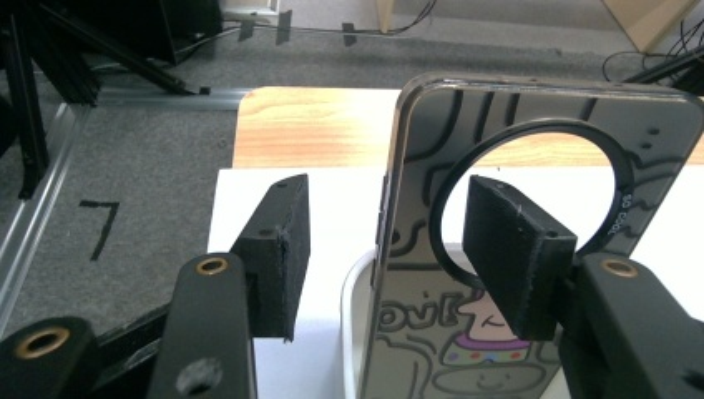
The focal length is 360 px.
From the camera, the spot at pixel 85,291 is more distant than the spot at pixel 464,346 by 0.71 m.
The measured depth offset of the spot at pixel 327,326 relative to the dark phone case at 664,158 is 0.11 m.
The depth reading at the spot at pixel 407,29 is 1.50 m.
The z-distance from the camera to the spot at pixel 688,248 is 0.25 m.
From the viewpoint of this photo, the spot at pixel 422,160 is 0.09 m away.
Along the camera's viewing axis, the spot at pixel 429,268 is 0.11 m out.
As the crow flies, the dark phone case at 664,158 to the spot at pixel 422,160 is 0.06 m.
